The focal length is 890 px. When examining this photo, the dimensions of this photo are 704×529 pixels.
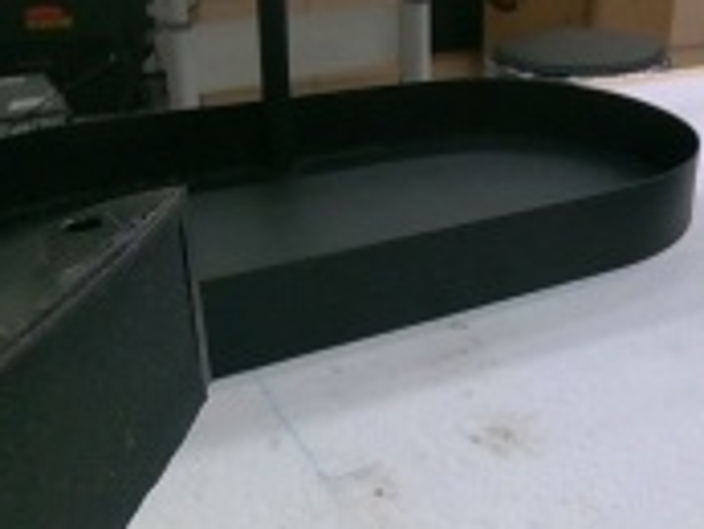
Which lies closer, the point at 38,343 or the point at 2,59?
the point at 38,343

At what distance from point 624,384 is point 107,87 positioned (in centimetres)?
282.6

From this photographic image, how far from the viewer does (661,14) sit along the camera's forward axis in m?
2.331

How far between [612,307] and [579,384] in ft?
0.150

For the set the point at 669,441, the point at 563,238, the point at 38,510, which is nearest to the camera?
the point at 38,510

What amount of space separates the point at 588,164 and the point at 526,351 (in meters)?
0.162

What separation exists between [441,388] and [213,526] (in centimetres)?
6.9

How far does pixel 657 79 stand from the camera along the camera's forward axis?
20.89 inches

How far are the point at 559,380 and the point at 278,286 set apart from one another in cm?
8.0

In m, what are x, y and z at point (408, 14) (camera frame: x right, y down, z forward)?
(0.138, -0.601, 2.092)

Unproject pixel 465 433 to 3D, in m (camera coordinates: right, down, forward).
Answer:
(0.029, 0.042, 0.221)

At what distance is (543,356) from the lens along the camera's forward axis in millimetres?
250

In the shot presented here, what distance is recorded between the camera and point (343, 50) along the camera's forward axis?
2121mm

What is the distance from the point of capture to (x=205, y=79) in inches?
77.95

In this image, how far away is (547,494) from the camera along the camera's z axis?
0.652ft

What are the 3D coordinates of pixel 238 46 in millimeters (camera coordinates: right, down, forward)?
(-240, -475, 1963)

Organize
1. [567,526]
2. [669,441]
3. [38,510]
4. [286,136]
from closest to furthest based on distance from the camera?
1. [38,510]
2. [567,526]
3. [669,441]
4. [286,136]

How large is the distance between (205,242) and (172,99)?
164.3 centimetres

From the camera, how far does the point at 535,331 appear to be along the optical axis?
10.33 inches

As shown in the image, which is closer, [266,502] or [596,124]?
[266,502]

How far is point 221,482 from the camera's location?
21.4cm

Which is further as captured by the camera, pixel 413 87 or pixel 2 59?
pixel 2 59

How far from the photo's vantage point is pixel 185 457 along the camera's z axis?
221 mm
